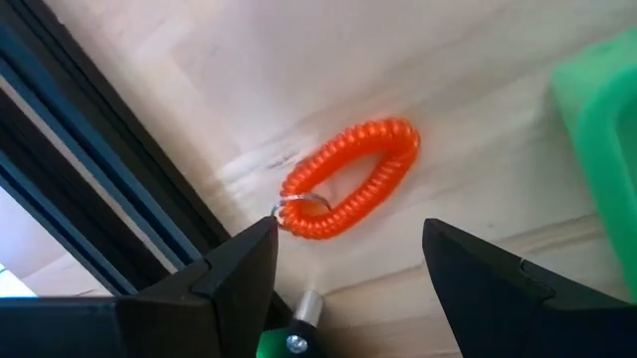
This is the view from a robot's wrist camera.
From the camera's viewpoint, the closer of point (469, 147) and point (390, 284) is point (469, 147).
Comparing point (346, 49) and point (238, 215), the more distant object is point (238, 215).
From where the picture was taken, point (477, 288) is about eight centimetres away.
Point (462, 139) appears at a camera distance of eleven centimetres.
